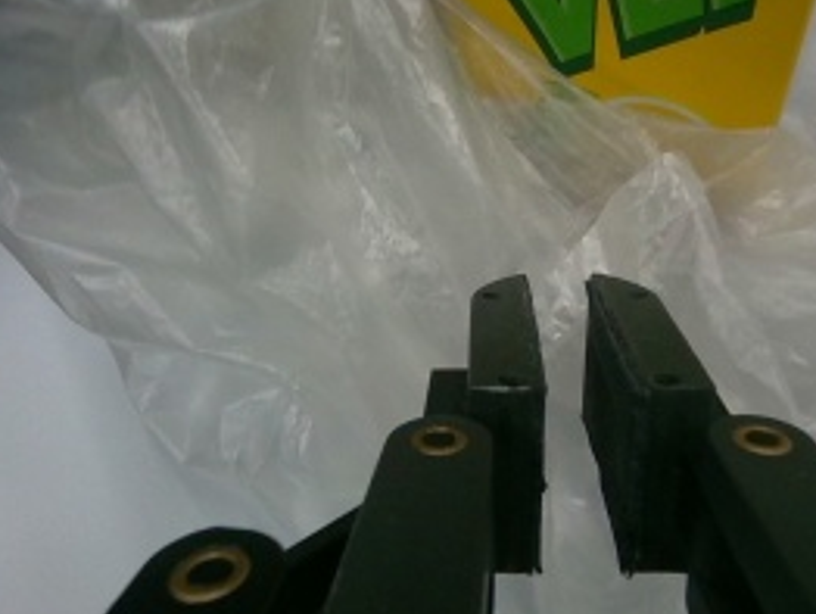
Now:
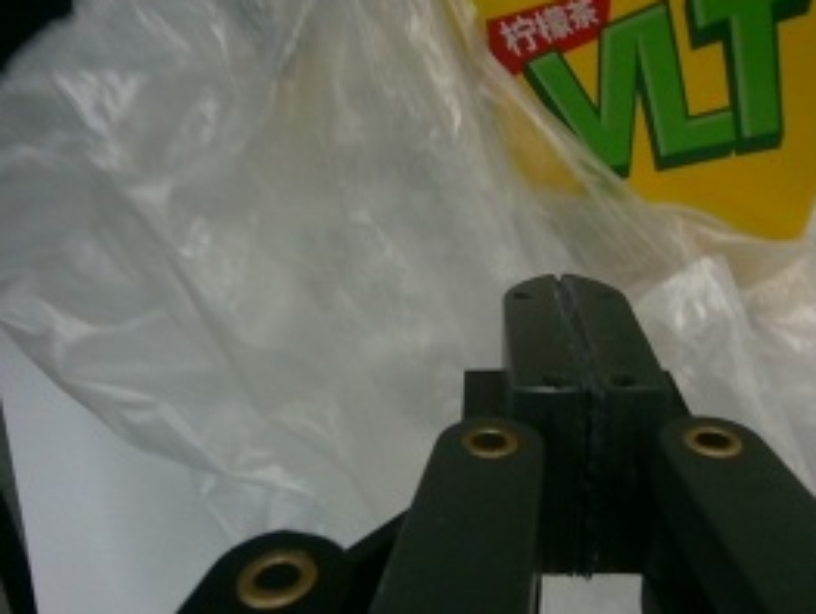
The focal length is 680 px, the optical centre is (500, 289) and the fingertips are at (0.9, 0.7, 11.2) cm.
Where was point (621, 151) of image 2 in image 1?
[583, 37]
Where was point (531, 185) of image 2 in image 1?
[486, 92]
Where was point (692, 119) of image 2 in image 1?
out of view
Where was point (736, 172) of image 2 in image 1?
[706, 50]
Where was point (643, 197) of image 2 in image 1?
[601, 99]
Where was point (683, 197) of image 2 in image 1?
[649, 86]
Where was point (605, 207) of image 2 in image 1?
[563, 113]
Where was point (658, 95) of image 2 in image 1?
out of view
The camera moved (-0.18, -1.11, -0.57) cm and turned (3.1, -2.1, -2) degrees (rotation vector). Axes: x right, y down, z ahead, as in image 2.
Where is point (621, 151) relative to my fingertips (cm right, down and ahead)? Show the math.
Match in image 1: (583, 37)
Lens distortion: small
Corrected for the turn = (583, 37) rotated by (-3.1, 2.1, 2) degrees = (615, 80)
Parallax in y = 80 − 151 = -71 px
Pixels from centre = 80 − 289 = -209 px
Depth = (focal length × move down − pixels from centre × move ahead) ÷ parallax = (680 × (-1.11) − (-209) × (-0.57)) ÷ (-71) = (-754.8 − 119.13) ÷ (-71) = -873.93 ÷ (-71) = 12.3 cm
Right of the camera = (x − centre x) × depth ÷ focal length = (621 − 500) × 12.3 ÷ 680 = 2.2 cm
Down from the camera = (y − centre y) × depth ÷ focal length = (151 − 289) × 12.3 ÷ 680 = -2.5 cm
From the fingertips = (right, down, depth) − fingertips = (2.2, -2.5, 12.3) − (0.9, 0.7, 11.2) = (1.3, -3.2, 1.1) cm
Between the fingers? no
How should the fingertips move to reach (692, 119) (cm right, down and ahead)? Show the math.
Match in image 1: out of view, so can't triangulate
Depth ≈ 11.8 cm
Right of the camera = (x − centre x) × depth ÷ focal length = (692 − 500) × 11.8 ÷ 680 = 3.3 cm
Down from the camera = (y − centre y) × depth ÷ focal length = (119 − 289) × 11.8 ÷ 680 = -3.0 cm
From the fingertips = (right, down, depth) − fingertips = (3.3, -3.0, 11.8) − (0.9, 0.7, 11.2) = (2.4, -3.7, 0.6) cm
Between the fingers? no
